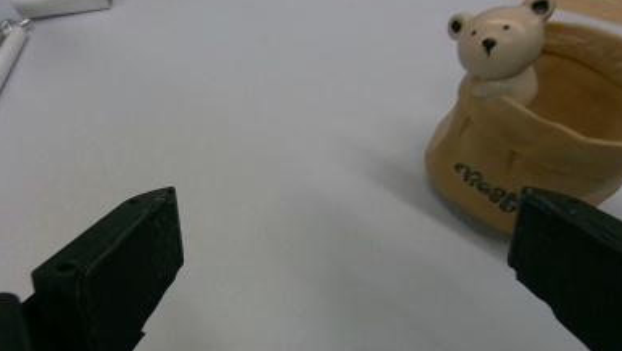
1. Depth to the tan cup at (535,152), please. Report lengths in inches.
5.2 inches
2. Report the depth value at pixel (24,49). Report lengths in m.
0.331 metres
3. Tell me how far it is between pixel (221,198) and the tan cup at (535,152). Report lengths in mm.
161 millimetres
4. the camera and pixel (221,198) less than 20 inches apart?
Yes
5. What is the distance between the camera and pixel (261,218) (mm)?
200 millimetres
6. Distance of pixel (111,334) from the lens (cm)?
6.4 centimetres
